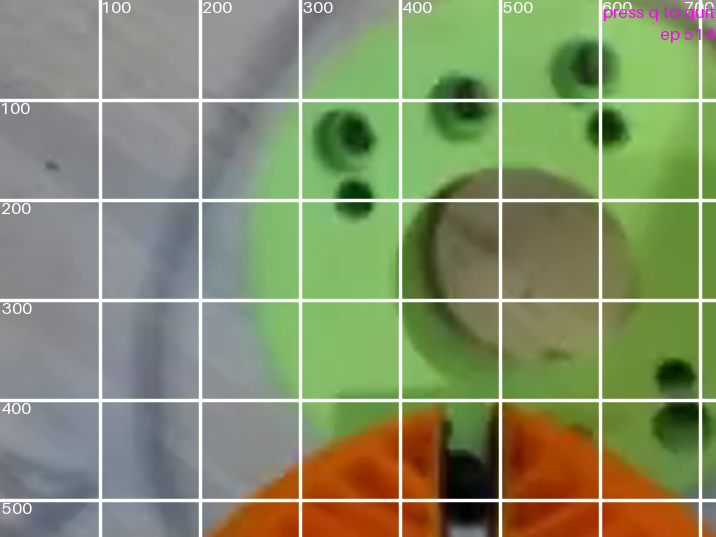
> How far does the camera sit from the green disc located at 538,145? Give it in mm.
193 millimeters
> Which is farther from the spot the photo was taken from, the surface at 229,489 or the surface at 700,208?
The surface at 229,489
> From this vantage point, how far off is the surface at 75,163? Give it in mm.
237 millimeters
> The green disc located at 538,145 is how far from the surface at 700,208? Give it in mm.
26 millimeters
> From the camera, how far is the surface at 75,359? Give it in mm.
248 millimeters
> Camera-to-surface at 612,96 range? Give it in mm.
188 millimeters
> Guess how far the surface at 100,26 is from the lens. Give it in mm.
229 millimeters
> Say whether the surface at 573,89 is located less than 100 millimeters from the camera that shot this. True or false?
False
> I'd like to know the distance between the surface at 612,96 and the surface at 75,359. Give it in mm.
117 millimeters
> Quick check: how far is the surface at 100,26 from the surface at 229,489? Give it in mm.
88 millimeters
